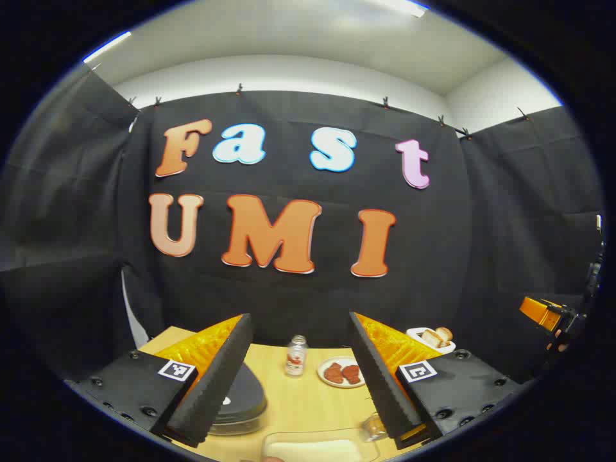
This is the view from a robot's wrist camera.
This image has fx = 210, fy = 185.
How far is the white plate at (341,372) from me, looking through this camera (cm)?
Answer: ~54.2 centimetres
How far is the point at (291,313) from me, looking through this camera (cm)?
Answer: ~75.3 centimetres
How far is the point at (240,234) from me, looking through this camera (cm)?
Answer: ~76.2 centimetres
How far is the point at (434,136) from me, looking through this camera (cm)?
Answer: ~85.2 centimetres
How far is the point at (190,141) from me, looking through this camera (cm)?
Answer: ~77.7 centimetres
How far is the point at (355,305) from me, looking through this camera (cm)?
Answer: ~76.0 centimetres
